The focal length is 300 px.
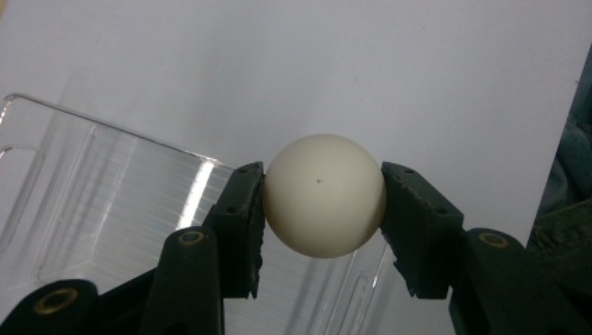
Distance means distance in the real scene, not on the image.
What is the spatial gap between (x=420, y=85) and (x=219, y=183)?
0.186 m

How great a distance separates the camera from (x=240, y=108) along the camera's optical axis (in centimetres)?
25.8

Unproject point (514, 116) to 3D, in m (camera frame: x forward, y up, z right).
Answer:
(0.243, 0.041, 0.178)

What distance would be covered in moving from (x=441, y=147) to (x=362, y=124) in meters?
0.067

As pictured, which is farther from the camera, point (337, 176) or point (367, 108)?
point (367, 108)

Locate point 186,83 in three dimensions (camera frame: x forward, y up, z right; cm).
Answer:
(26.3, 7.3, -9.4)

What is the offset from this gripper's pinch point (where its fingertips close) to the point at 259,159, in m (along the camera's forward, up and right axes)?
(0.142, 0.013, -0.041)

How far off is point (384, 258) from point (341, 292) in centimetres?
4.4

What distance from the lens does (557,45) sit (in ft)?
0.805

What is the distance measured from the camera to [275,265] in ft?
0.804

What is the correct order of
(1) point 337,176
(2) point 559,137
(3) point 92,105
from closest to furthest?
1. (1) point 337,176
2. (2) point 559,137
3. (3) point 92,105

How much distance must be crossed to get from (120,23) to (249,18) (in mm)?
118

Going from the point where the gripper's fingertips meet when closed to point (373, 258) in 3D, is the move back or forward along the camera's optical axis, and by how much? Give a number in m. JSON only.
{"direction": "forward", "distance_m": 0.130}

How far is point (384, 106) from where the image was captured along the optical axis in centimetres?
25.0

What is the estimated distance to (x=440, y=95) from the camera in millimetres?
248

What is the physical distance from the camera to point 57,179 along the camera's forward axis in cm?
26.4

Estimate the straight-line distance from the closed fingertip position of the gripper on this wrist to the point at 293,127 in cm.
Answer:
14.7

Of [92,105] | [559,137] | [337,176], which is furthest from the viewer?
[92,105]

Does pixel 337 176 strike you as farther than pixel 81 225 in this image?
No

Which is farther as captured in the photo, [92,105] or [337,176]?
[92,105]

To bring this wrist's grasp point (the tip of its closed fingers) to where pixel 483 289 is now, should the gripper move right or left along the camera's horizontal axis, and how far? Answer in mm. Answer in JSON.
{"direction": "right", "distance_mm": 20}

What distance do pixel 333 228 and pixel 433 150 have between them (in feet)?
0.666

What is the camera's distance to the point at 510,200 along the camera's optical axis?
9.40 inches

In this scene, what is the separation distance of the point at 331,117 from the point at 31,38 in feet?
0.935

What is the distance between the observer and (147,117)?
0.264 metres

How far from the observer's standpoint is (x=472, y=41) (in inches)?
9.82

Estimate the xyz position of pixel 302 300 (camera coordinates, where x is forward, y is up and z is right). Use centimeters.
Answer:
(24.2, -10.7, 0.6)
